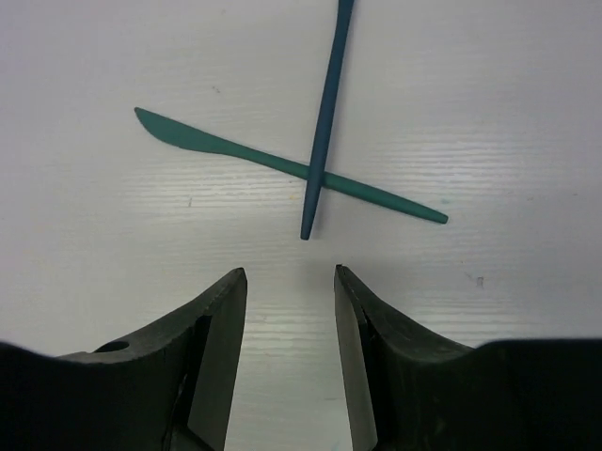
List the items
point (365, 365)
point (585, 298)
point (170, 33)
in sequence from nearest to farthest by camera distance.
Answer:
point (365, 365)
point (585, 298)
point (170, 33)

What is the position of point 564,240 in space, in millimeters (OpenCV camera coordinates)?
(135, 6, 190)

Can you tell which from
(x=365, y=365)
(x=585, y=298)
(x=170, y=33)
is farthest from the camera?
(x=170, y=33)

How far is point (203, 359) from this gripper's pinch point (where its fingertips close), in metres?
0.072

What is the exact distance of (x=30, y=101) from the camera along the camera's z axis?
24.0 cm

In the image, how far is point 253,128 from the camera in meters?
0.216

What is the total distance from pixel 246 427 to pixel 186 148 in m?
0.172

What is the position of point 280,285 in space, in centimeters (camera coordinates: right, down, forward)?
(-1.3, 3.3, 21.6)

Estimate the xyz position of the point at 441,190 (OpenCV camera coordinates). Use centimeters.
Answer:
(7.5, -2.0, 19.9)

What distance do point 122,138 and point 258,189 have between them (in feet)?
0.307

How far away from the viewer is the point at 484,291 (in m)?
0.198

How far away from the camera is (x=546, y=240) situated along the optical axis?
0.628 feet

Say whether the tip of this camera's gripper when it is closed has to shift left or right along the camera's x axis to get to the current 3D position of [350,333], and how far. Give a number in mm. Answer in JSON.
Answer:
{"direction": "right", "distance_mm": 18}

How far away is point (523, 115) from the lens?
0.191 metres

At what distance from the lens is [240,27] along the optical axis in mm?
215

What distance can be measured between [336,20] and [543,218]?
15.5cm

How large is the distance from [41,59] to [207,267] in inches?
6.86

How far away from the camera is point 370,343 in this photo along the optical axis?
7.7 cm

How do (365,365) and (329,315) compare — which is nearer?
(365,365)

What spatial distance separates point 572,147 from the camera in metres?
0.188

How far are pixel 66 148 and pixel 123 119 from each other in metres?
0.045

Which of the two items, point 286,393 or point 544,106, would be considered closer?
point 544,106

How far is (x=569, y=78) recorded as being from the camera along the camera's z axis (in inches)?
7.36

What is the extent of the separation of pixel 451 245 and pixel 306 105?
0.111 m

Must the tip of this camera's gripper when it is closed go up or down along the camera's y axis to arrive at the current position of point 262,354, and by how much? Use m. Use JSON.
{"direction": "down", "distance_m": 0.056}

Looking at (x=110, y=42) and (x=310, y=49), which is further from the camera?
(x=110, y=42)

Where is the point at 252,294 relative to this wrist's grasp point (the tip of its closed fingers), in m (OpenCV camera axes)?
(-0.024, 0.020, 0.070)
